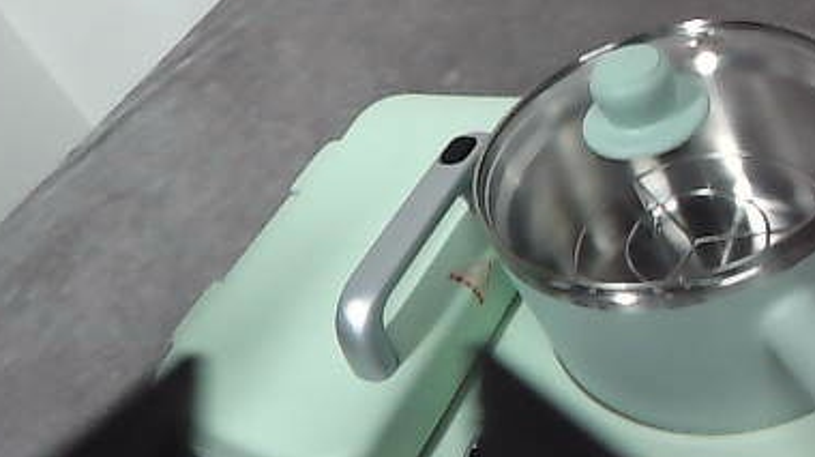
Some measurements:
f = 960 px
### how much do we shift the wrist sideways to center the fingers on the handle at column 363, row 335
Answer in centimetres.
right: 1.5

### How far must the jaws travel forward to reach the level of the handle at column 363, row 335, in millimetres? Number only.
271

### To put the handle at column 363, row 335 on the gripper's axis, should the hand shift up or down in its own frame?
down

